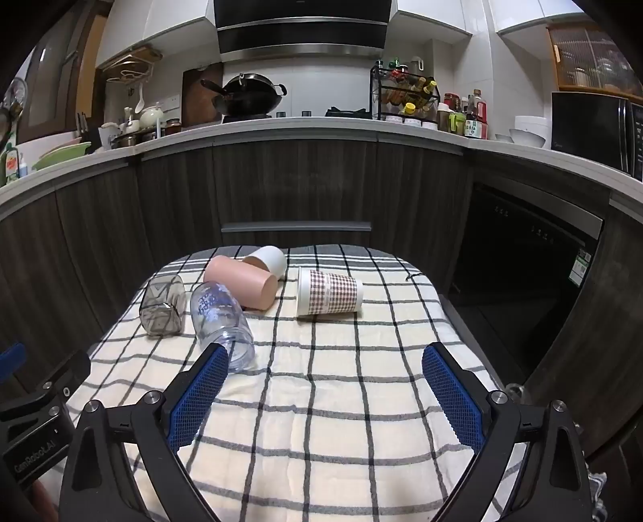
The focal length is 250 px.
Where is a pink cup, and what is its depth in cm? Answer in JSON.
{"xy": [241, 283], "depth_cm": 34.6}
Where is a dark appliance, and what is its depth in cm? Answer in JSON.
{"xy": [523, 281], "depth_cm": 56.2}
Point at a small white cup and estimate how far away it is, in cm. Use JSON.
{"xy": [269, 259], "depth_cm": 40.0}
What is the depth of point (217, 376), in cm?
9.3
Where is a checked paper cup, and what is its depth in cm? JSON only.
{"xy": [328, 297], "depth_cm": 33.7}
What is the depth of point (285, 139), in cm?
74.1
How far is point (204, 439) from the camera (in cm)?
18.3
